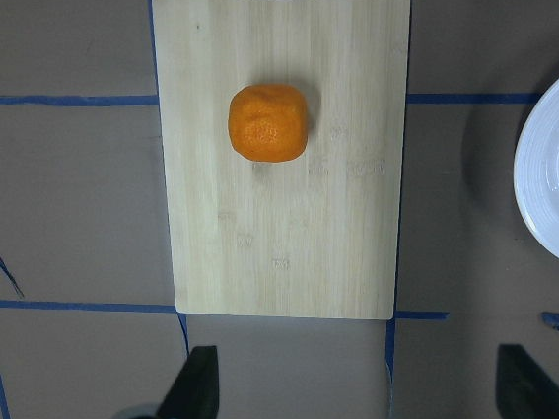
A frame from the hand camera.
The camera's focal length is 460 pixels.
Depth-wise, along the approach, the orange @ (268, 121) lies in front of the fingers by 0.238 metres.
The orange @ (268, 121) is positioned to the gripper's left.
